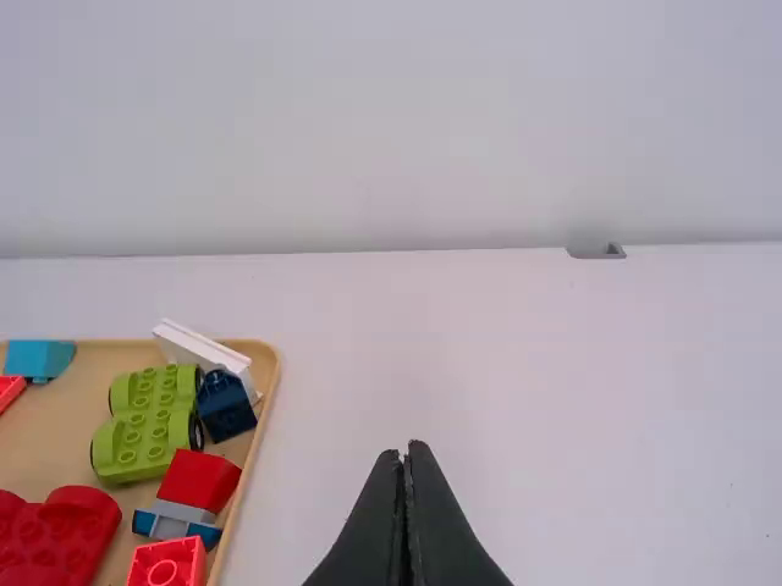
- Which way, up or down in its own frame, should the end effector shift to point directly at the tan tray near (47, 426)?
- down
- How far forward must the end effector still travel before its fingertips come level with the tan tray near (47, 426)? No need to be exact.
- approx. 19 centimeters
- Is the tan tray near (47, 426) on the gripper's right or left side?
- left
